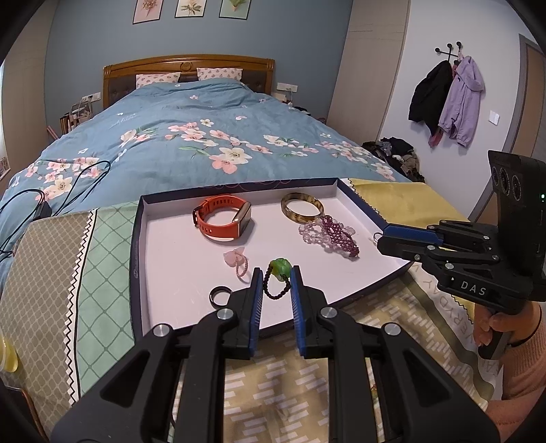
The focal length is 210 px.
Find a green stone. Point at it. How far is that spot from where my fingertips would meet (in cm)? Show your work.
Where the fingertips would meet: at (275, 274), depth: about 13.1 cm
Green stone: at (281, 266), depth: about 12.7 cm
Forward = object depth - fingertip depth = 12.7 - 13.1 = -0.4 cm
Right of the fingertips: about 0.4 cm
Down from the fingertips: about -0.6 cm
Straight-line distance = sqrt(forward^2 + right^2 + down^2) = sqrt((-0.4)^2 + 0.4^2 + (-0.6)^2) = 0.8 cm
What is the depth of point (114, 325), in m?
0.123
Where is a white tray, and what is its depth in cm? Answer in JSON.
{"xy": [177, 265], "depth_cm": 19.0}
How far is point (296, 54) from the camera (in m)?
1.816
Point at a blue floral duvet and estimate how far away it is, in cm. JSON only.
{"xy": [169, 136], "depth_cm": 54.5}
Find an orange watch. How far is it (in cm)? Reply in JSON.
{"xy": [234, 229], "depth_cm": 22.0}
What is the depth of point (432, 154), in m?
1.311
